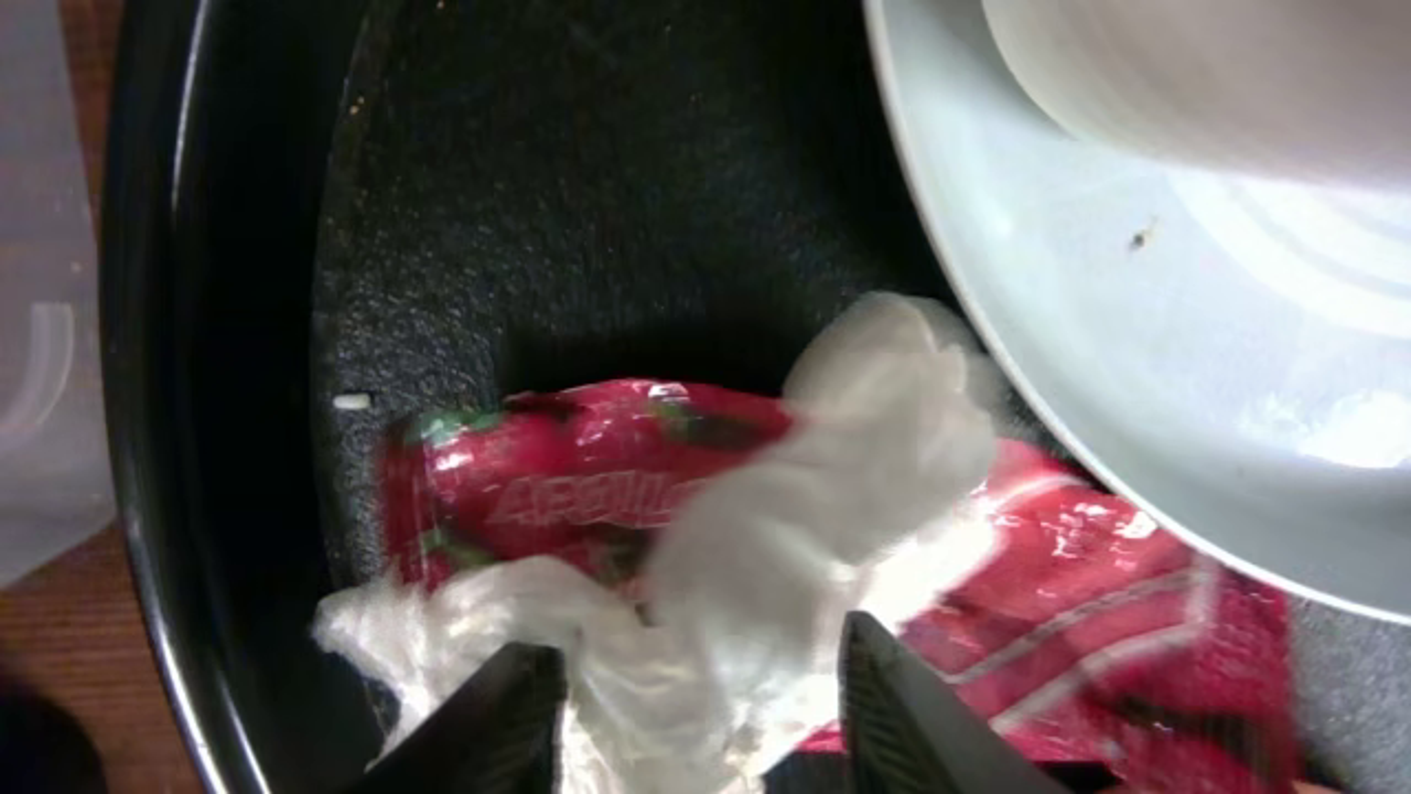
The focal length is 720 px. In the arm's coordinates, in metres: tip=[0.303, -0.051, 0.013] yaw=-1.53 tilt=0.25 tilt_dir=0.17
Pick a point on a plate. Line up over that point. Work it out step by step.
Plate: at (1182, 294)
Spot straight below the gripper: (699, 652)
Error right in the picture ≈ 0.067 m
Error up in the picture ≈ 0.047 m
Picture right, in the arm's axes = (cos(yaw), sin(yaw)) = (cos(-1.53), sin(-1.53)) = (0.041, -0.999)
Picture up, in the arm's axes = (-sin(yaw), cos(yaw)) = (0.999, 0.041)
Move = error right * picture right + error up * picture up = 0.067 * (0.041, -0.999) + 0.047 * (0.999, 0.041) = (0.050, -0.065) m
New position = tip + move = (0.303, -0.051) + (0.050, -0.065) = (0.353, -0.116) m
Distance to move = sqrt(0.050^2 + (-0.065)^2) = 0.082 m
Lined up before moving (within 0.02 m)? 0.082 >= 0.02, so no
